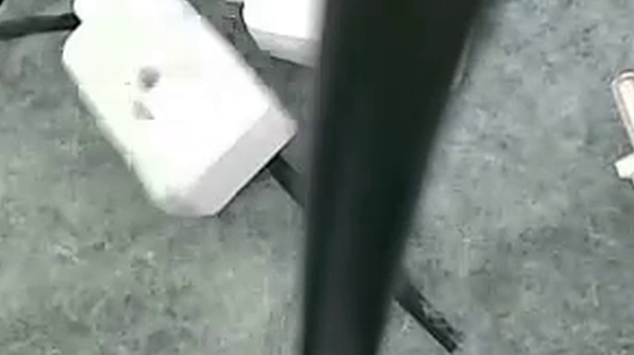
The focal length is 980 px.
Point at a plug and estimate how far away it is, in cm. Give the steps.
Position in the image: (177, 101)
Opposite edges: (107, 134), (223, 39)
Apparent size = √((223 - 107)² + (134 - 39)²) = 150 px
True size ≈ 3.3 cm
Distance from the camera = focal length × true size / apparent size = 980 × 3.3 / 150 = 21.6 cm
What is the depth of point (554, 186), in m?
0.219
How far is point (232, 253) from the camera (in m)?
0.224
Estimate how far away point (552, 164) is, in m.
0.220
